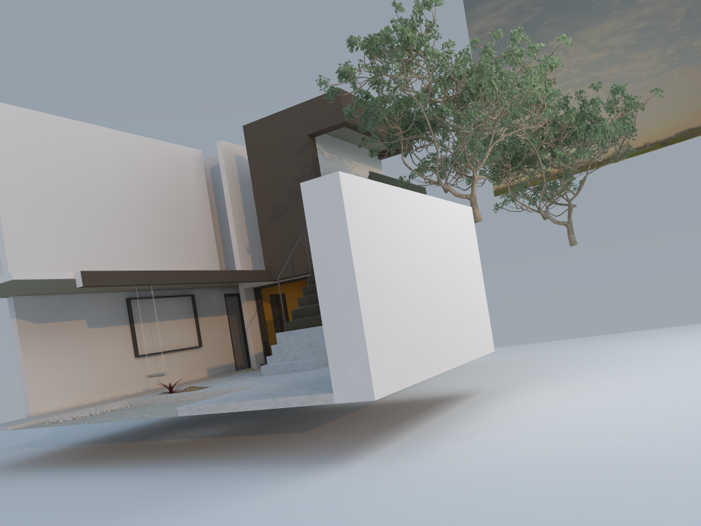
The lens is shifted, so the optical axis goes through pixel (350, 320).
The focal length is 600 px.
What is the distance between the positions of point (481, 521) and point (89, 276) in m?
8.17

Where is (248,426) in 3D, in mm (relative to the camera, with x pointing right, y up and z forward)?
(-1720, -1796, 10225)

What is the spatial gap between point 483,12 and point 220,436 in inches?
822

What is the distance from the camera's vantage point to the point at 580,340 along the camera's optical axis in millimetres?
16636

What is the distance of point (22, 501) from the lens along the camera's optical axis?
7074 mm

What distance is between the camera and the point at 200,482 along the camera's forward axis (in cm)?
657

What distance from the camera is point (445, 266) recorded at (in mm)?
8402

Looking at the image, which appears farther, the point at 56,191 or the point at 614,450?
the point at 56,191

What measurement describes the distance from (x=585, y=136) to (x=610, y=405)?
38.9ft

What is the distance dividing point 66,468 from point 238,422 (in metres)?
2.98

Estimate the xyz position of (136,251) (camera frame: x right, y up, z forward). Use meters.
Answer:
(-4.75, 1.52, 13.42)

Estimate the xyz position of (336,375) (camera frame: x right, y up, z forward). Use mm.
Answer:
(-147, -582, 6339)

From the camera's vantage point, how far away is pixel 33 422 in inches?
384

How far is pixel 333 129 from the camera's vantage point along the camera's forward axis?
530 inches

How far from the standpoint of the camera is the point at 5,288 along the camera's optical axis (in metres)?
9.78

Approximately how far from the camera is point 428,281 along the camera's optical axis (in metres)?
7.79

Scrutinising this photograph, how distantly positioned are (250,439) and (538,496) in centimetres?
533

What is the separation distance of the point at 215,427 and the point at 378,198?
18.9 feet

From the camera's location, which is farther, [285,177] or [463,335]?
[285,177]

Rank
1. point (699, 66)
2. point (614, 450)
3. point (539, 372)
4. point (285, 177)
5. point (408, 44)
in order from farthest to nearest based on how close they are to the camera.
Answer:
point (699, 66)
point (285, 177)
point (539, 372)
point (408, 44)
point (614, 450)

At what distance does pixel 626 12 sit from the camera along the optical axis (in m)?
20.0

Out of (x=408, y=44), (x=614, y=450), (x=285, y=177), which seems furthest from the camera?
(x=285, y=177)

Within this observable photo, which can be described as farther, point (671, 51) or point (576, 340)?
point (671, 51)
